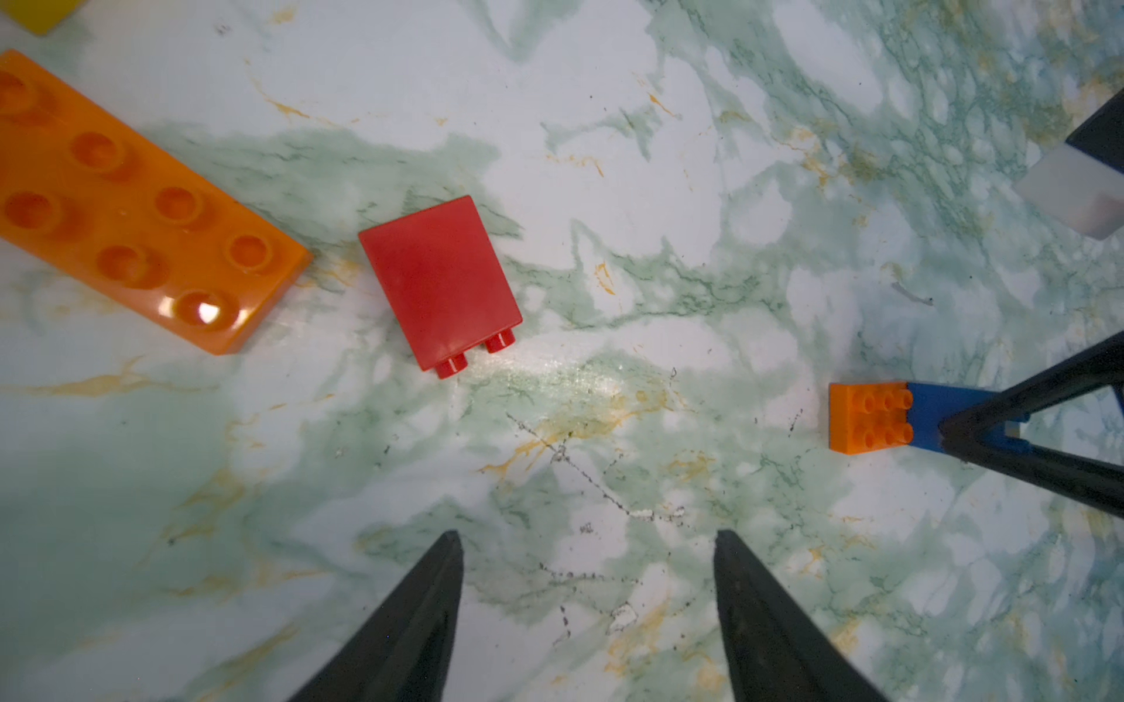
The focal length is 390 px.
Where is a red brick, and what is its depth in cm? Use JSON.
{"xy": [437, 282], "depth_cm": 11.1}
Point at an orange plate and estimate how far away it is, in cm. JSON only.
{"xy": [867, 425], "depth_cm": 19.5}
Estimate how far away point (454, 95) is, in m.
0.128
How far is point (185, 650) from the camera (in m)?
0.099
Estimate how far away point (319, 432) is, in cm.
11.1
